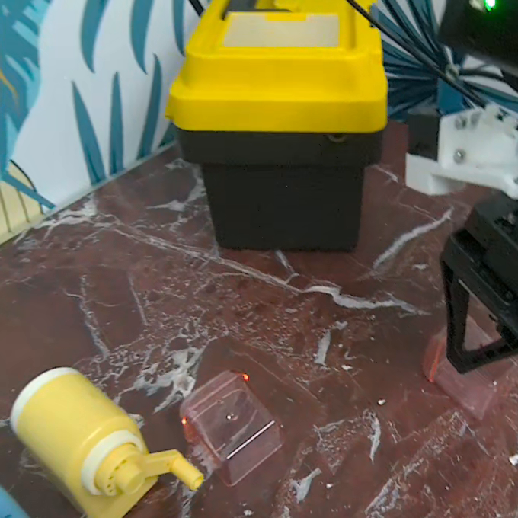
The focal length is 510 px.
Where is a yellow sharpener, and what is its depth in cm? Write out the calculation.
Location: (81, 436)
Endpoints: (40, 374), (143, 494)
Apparent span = sqrt((143 - 40)^2 + (494 - 374)^2) = 158 px
Physical span: about 9.0 cm
Distance = focal length * physical span / apparent span = 510 * 9.0 / 158 = 29.1 cm
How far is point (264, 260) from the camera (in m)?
0.505
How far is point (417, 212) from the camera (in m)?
0.558
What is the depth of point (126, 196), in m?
0.577
